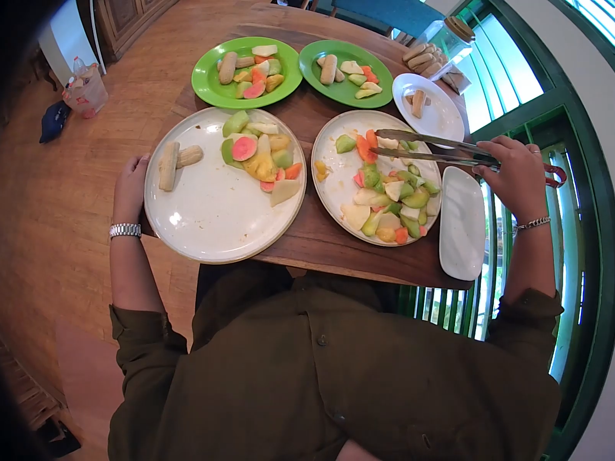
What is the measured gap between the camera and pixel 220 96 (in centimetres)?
34.8

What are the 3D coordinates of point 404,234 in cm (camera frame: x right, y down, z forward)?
(15.4, 0.7, 35.6)

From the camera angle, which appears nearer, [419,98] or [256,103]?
[256,103]

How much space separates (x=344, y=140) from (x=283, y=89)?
15.1cm

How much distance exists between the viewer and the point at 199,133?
0.342 meters

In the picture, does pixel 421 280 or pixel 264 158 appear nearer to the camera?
pixel 264 158

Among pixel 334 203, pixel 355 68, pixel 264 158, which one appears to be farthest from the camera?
pixel 355 68

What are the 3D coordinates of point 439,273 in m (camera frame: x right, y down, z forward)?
(0.252, 0.083, 0.399)

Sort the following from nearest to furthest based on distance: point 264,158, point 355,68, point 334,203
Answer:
1. point 264,158
2. point 334,203
3. point 355,68

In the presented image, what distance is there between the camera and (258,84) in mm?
359

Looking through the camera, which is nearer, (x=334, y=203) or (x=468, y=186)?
(x=334, y=203)

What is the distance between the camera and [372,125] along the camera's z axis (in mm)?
419

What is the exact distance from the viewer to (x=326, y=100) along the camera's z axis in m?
0.413

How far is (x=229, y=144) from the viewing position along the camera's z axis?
0.337 meters

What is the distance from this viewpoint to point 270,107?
0.390 meters

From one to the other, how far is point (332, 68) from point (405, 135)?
0.198 meters

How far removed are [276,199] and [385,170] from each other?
0.202 metres

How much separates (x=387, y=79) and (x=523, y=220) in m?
0.408

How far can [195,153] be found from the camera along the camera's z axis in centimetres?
32.5

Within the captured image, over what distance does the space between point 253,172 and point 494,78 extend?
0.744 m

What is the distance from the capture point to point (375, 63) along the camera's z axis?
1.414ft

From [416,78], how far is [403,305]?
0.770m

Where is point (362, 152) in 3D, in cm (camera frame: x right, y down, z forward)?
(9.3, -13.6, 38.7)
